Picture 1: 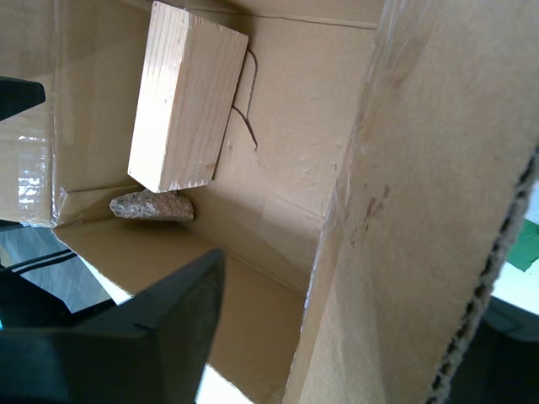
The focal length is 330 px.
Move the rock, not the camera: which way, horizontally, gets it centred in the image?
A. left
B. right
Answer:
B. right
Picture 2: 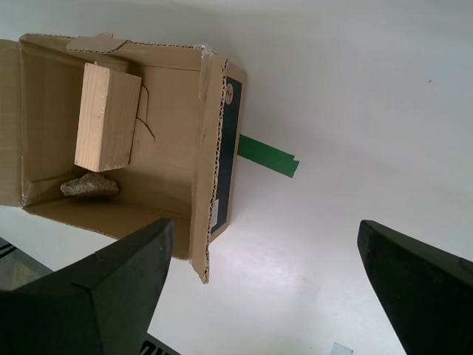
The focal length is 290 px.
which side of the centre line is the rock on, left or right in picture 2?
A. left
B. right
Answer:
A. left
